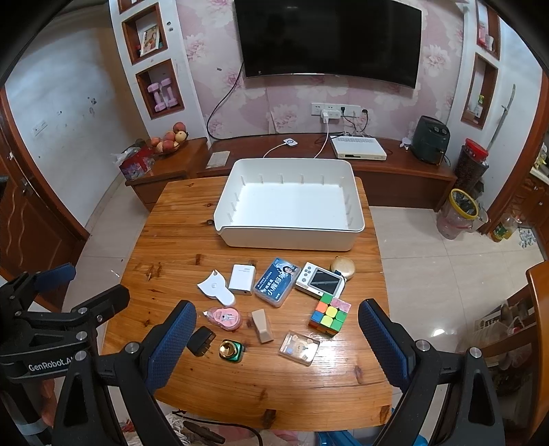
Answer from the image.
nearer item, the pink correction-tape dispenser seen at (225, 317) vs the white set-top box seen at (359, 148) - the pink correction-tape dispenser
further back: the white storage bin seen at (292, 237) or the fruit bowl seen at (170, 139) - the fruit bowl
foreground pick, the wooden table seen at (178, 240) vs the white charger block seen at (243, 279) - the white charger block
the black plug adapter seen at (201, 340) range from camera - 338 millimeters
